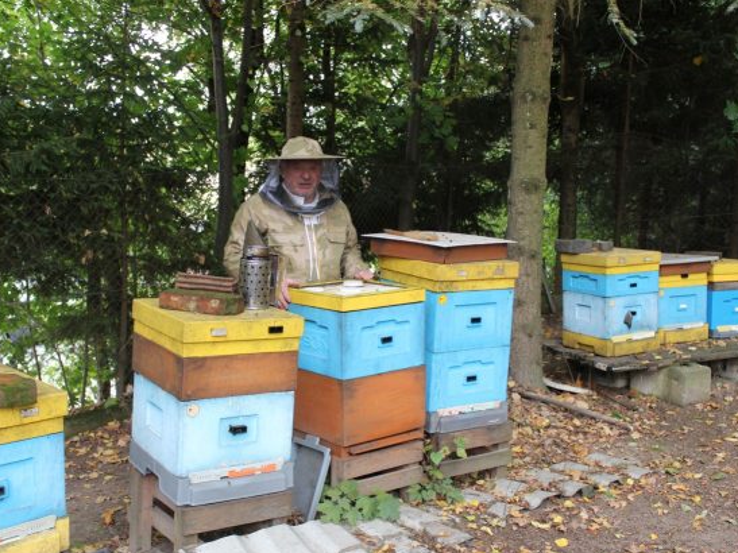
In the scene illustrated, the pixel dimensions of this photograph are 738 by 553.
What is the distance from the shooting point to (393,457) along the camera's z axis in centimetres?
387

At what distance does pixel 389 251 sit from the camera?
451cm

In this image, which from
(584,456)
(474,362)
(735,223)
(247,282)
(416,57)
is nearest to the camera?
(247,282)

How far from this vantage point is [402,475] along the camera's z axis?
3.94 m

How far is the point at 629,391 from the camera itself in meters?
6.34

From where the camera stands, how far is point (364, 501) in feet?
12.1

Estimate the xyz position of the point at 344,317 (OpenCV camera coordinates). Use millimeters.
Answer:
(-122, 205, 3496)

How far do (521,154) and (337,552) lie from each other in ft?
12.0

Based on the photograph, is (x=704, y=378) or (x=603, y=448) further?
(x=704, y=378)

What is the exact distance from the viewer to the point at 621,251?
19.6ft

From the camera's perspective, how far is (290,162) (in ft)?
14.4

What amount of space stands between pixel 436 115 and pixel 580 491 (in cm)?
483

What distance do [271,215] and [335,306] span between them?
43.7 inches

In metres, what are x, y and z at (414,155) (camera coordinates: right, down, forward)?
(0.53, -1.41, 8.17)

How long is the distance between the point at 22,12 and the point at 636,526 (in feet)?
35.3

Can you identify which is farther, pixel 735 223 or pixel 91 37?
pixel 735 223

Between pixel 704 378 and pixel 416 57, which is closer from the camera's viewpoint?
pixel 704 378

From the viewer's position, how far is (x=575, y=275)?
612 centimetres

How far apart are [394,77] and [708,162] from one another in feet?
15.8

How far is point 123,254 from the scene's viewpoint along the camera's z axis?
553 centimetres

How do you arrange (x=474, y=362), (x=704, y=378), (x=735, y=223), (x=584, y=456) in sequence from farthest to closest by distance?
1. (x=735, y=223)
2. (x=704, y=378)
3. (x=584, y=456)
4. (x=474, y=362)

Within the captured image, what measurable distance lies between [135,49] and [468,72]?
4895mm

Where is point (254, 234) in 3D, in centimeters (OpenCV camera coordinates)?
(-68, -25, 416)
